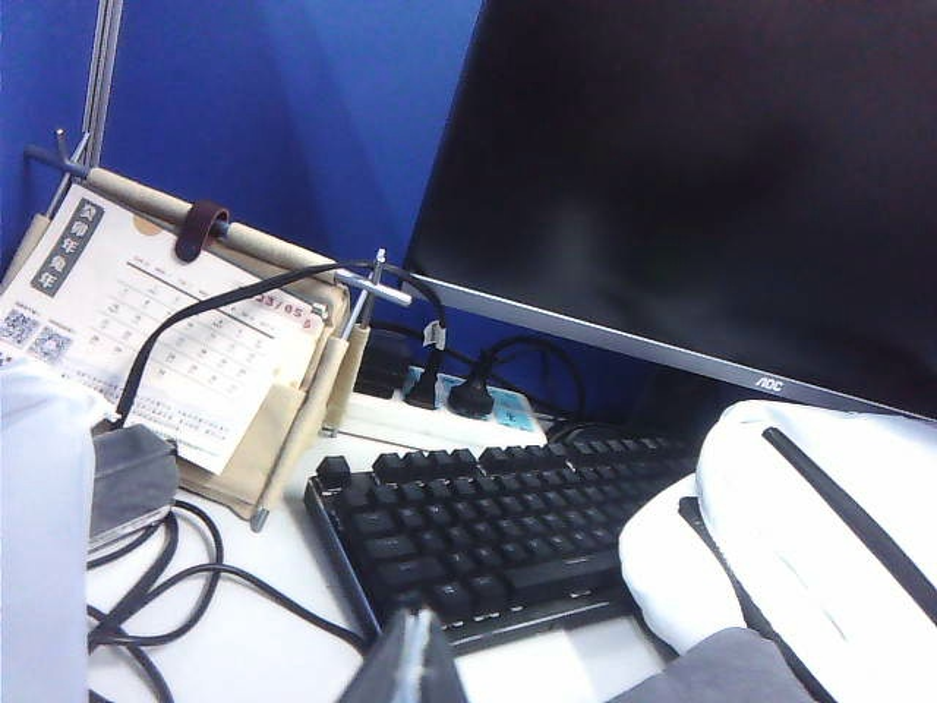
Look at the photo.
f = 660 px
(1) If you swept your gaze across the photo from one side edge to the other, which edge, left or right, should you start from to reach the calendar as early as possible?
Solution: left
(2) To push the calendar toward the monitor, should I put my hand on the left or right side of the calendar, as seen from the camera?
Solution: left
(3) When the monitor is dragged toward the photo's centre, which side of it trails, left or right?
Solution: right
